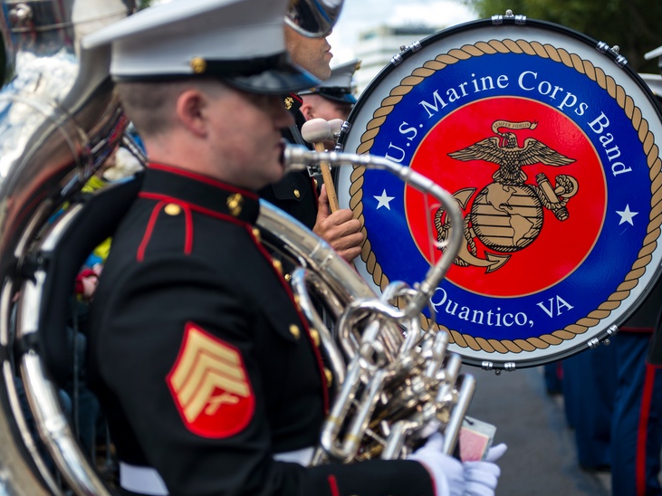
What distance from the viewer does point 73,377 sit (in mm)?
2488

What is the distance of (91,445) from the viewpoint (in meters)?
3.20

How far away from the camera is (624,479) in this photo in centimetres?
478

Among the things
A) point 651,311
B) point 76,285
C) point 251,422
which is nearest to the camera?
point 251,422

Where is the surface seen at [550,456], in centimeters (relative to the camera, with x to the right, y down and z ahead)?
(135, 128, 612)

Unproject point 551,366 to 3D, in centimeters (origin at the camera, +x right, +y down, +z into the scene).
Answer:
(168, 90, 760)

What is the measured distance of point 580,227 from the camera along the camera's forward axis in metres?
2.70

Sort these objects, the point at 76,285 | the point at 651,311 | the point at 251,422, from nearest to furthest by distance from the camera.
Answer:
the point at 251,422 < the point at 76,285 < the point at 651,311

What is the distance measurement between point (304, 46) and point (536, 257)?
969 mm

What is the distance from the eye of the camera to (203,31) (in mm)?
1699

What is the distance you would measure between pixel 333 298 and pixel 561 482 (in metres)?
3.91

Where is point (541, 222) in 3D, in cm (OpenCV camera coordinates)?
(57, -7, 272)

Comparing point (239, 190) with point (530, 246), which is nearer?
point (239, 190)

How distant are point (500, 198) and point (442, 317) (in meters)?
0.36

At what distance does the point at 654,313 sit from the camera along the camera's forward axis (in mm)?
5046

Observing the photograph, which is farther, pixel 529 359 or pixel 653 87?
pixel 653 87

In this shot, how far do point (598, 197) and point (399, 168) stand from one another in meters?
1.11

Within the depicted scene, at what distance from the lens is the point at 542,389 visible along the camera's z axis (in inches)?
322

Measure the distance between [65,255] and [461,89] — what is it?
1.29 m

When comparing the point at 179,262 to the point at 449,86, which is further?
the point at 449,86

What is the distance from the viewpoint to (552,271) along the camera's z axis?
271 cm

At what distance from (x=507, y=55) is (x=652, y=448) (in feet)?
9.26

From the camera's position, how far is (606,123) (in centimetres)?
266
